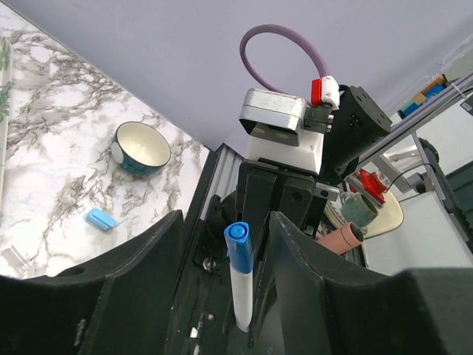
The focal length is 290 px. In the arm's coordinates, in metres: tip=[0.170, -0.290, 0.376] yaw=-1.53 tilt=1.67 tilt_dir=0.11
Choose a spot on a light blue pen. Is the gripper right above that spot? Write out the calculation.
Light blue pen: at (237, 232)
Where the gripper would land: below the picture
Gap right in the picture ~ 0.002 m
Gap up in the picture ~ -0.013 m (as if seen from straight overhead; perspective puts the point's pixel above the landing spot)
Picture right, in the arm's axes = (cos(yaw), sin(yaw)) = (cos(-1.53), sin(-1.53)) = (0.041, -0.999)
Picture up, in the arm's axes = (-sin(yaw), cos(yaw)) = (0.999, 0.041)
Move = gap right * picture right + gap up * picture up = 0.002 * (0.041, -0.999) + (-0.013) * (0.999, 0.041) = (-0.013, -0.003) m
Goal = tip + move = (0.170, -0.290) + (-0.013, -0.003) = (0.157, -0.293) m
Distance to move = sqrt((-0.013)**2 + (-0.003)**2) = 0.013 m
Lined up (within 0.02 m)? 0.013 < 0.02, so yes
